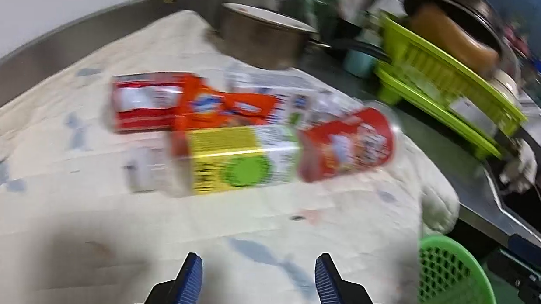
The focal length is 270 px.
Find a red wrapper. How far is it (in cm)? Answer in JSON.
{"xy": [144, 101], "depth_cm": 25.8}
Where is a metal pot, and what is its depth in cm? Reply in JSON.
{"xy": [260, 36], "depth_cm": 41.5}
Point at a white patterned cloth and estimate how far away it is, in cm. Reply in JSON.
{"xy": [212, 224], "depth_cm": 24.1}
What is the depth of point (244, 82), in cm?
29.2
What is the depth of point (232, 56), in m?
0.47
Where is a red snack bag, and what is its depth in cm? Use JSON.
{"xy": [348, 147], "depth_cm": 26.8}
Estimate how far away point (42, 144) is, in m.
0.24
